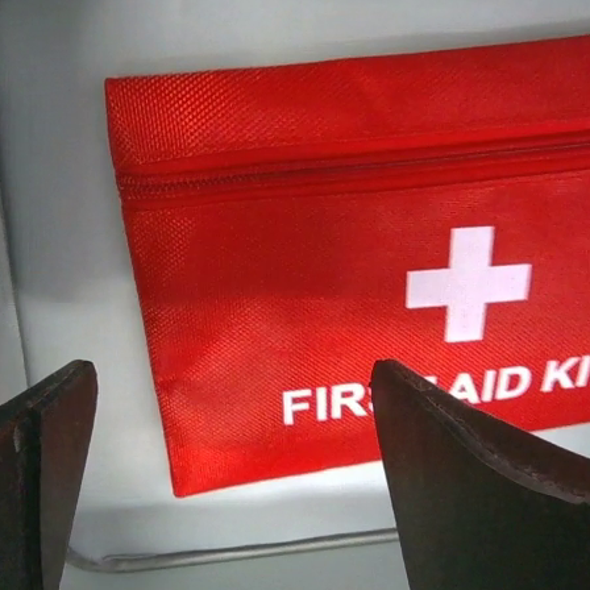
(1) teleop check: sideways distance from claw to the red first-aid pouch seen at (452,210) in cm? Round it. Positive means right.
Solution: 6
(2) Please estimate how far the red first-aid pouch seen at (452,210) lies ahead of the gripper tips along its pointing axis. Measure in cm. Round it.
Solution: 4
